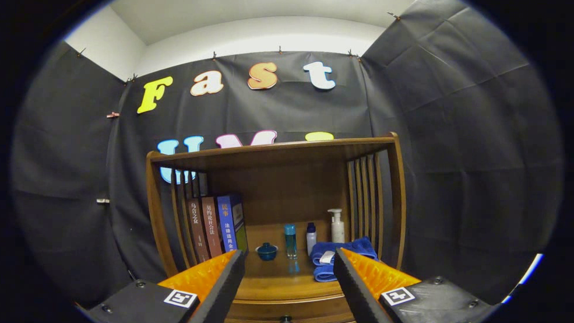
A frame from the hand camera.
distance from camera to point (x=349, y=41) (centimetres): 129.9
measured depth of point (x=137, y=218) (centimetres): 103.5
point (x=293, y=58) depth estimate (centimetres): 124.9
range to point (x=219, y=137) (centimetres): 118.8
point (x=305, y=213) ↔ point (x=323, y=104) distance (centimetres): 83.6
